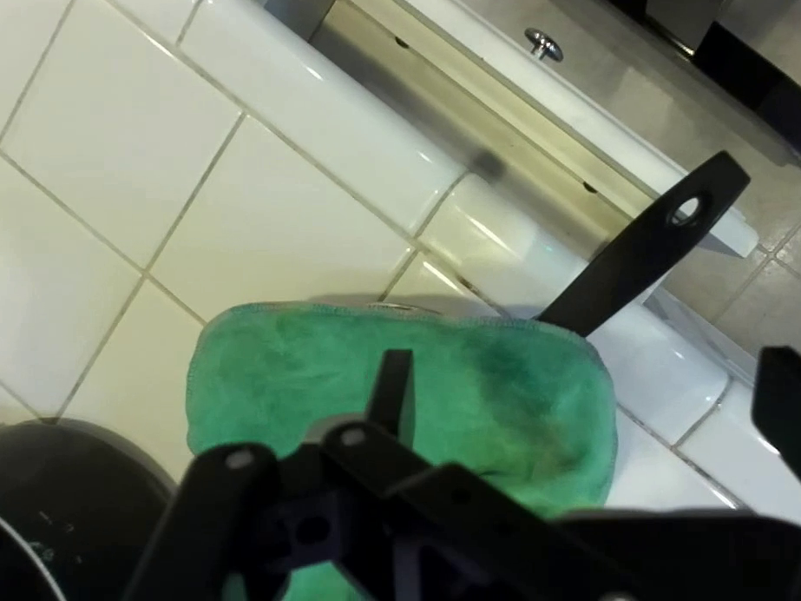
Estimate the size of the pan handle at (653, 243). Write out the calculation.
True span ≈ 8.9 cm
Edges: (562, 326), (739, 165)
Span in pixels = √((739 − 562)² + (326 − 165)²) = 239 px
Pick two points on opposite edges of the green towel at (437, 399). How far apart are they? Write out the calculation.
True span ≈ 17.2 cm
Edges: (194, 356), (616, 432)
Span in pixels = √((616 − 194)² + (432 − 356)²) = 429 px
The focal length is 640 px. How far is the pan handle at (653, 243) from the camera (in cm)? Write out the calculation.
Depth = focal length × true span / span in pixels = 640 × 8.9 / 239 = 23.8 cm
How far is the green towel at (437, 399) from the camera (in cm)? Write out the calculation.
Depth = focal length × true span / span in pixels = 640 × 17.2 / 429 = 25.7 cm
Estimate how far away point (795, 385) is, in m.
0.14
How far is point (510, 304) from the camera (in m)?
0.31
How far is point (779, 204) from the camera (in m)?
1.16
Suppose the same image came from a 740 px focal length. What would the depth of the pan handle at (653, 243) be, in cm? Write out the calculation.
Depth = focal length × true span / span in pixels = 740 × 8.9 / 239 = 27.6 cm
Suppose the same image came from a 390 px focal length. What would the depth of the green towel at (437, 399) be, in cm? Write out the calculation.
Depth = focal length × true span / span in pixels = 390 × 17.2 / 429 = 15.6 cm
